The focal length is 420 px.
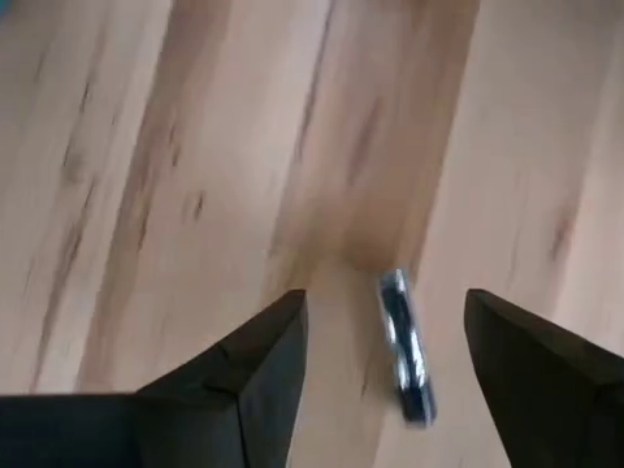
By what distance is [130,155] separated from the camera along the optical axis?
0.127 metres

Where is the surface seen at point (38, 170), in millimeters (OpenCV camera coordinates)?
(-78, -18, 128)

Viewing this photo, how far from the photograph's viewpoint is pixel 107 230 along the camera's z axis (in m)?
0.127

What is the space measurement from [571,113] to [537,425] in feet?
0.318

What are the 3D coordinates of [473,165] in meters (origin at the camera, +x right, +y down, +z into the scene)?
(0.049, -0.021, 0.123)

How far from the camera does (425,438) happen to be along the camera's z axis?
12.2 centimetres

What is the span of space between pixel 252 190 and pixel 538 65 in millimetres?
95

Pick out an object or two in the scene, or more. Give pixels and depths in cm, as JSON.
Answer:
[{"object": "small silvery cylindrical battery", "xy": [404, 347], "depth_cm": 11.9}]

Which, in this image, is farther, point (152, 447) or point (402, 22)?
point (402, 22)

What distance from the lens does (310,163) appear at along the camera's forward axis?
0.125 meters

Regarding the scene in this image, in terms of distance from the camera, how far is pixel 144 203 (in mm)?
127

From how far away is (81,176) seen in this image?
12.7 cm

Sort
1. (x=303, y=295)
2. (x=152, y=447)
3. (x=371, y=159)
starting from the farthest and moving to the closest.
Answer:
(x=371, y=159) > (x=303, y=295) > (x=152, y=447)

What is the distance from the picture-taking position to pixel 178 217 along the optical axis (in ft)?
0.414

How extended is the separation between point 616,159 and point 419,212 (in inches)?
2.53

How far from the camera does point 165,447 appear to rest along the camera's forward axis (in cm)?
4.0

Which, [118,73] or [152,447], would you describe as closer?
[152,447]

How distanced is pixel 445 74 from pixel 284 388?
100 mm
